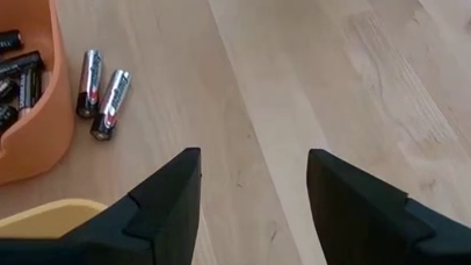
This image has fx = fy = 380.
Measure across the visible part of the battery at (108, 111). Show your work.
Actual size ~ 5.1 cm
Edges: (98, 138), (125, 71)
Size in the image = sqrt((125 - 98)**2 + (138 - 71)**2) = 72 px
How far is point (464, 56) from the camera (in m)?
0.308
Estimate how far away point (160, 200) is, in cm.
7.1
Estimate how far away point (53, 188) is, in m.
0.227
